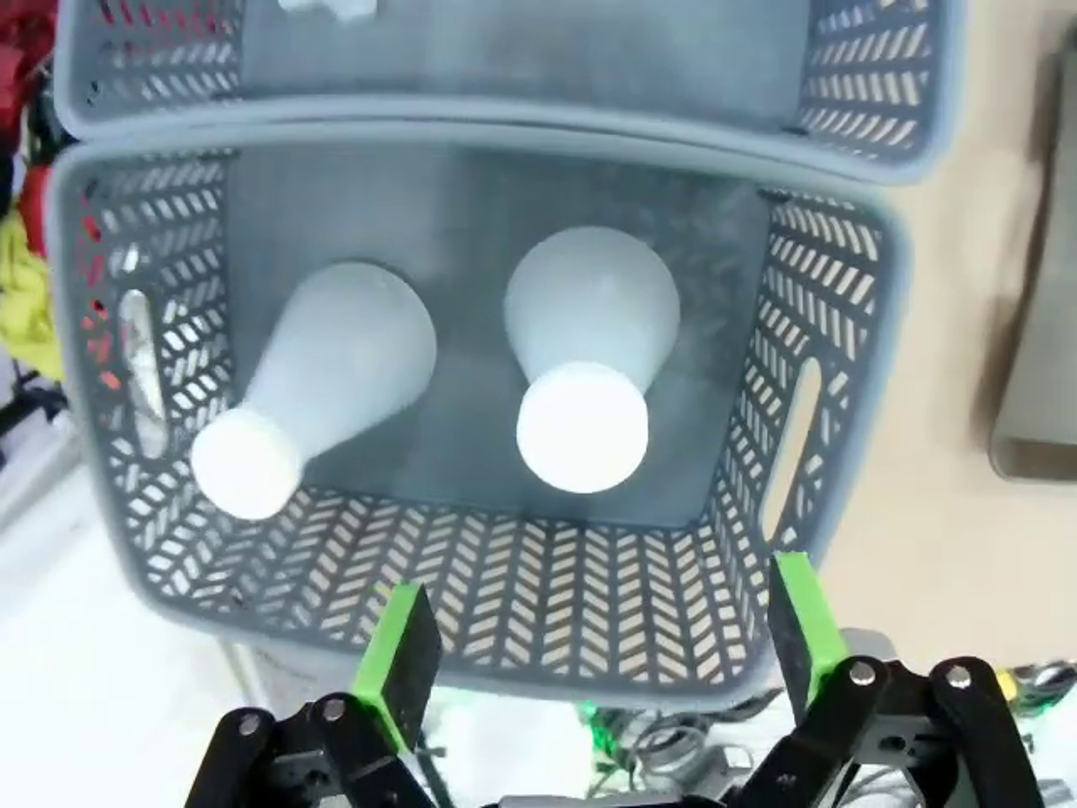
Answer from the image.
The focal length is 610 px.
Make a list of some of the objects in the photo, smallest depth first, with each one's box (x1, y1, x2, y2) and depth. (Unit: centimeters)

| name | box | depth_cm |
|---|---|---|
| gray plastic basket | [56, 0, 963, 183] | 18.7 |
| white bottle | [190, 263, 438, 520] | 24.6 |
| gray plastic basket | [49, 121, 907, 707] | 25.4 |
| gray tray | [989, 32, 1077, 485] | 30.8 |
| black cable | [705, 688, 784, 724] | 61.8 |
| black cable | [633, 722, 707, 779] | 62.8 |

